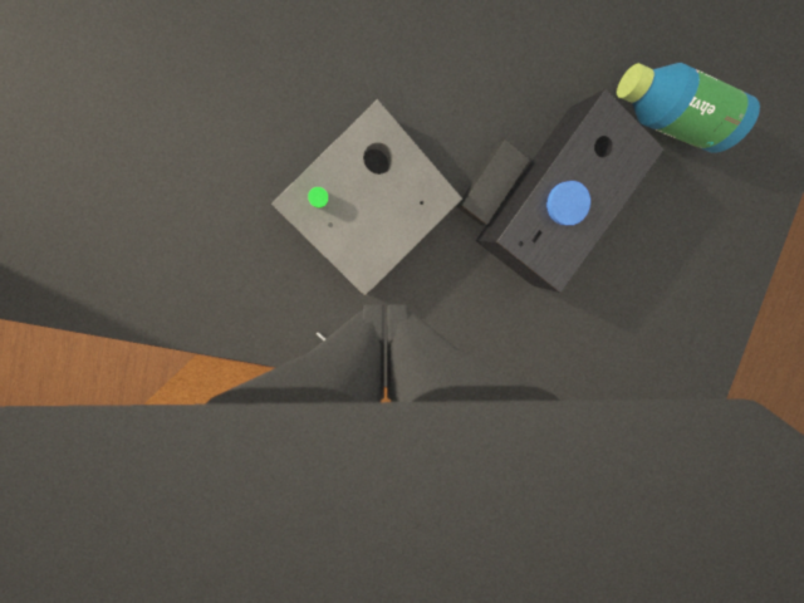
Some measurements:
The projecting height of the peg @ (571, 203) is 0.007m.
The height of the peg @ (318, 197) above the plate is 0.012m.
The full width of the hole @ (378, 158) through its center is 0.027m.
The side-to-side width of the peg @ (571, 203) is 0.039m.
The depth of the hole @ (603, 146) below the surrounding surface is 0.018m.
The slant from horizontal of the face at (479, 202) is 0 degrees.
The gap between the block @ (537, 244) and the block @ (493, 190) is 0.005m.
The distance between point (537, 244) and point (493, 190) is 0.069m.
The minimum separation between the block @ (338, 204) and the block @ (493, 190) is 0.006m.
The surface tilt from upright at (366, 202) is 90 degrees.
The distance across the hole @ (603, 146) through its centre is 0.019m.
